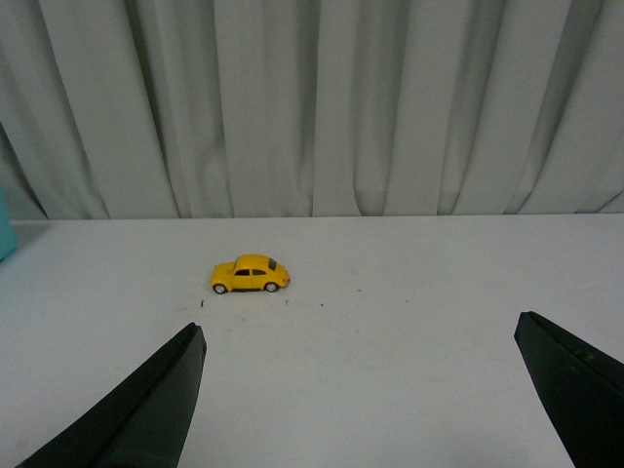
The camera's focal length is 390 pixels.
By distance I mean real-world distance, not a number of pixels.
- the point at (263,126) to the point at (309,47) dist: 12.8 centimetres.
- the point at (557,313) observed depth: 47.9 centimetres.
- the point at (72,427)/the point at (508,15) closer to camera: The point at (72,427).
- estimated depth of the point at (309,47): 54.1 centimetres.
- Euclidean the point at (331,230)–the point at (337,47): 28.6 centimetres.
- viewer distance to the point at (331,230): 67.0 centimetres.
- the point at (263,126) distance to camera: 58.4 centimetres.
